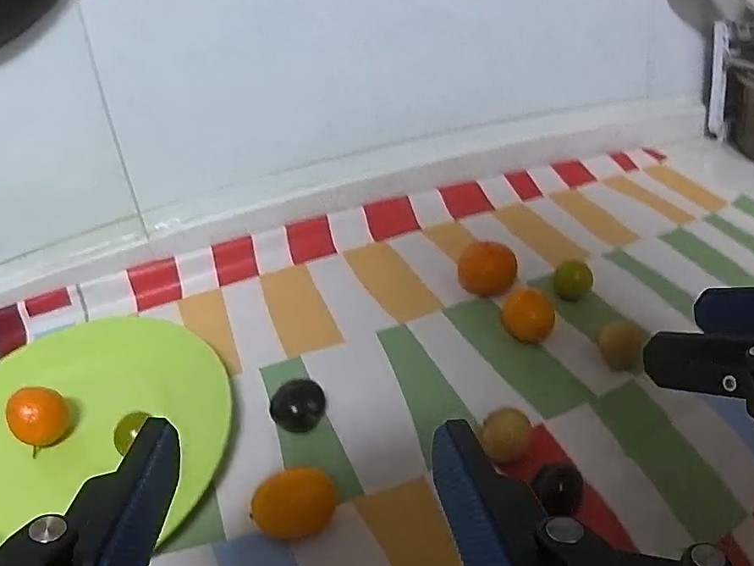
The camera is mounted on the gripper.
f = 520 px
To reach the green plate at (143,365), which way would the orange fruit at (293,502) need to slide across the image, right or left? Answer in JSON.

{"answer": "left"}

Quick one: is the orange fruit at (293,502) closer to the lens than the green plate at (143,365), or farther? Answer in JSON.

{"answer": "closer"}

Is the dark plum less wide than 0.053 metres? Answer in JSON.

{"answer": true}

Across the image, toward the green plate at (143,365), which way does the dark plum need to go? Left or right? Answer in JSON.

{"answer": "left"}

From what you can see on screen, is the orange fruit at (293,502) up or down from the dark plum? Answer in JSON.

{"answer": "down"}

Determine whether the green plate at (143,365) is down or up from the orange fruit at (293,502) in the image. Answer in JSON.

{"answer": "up"}

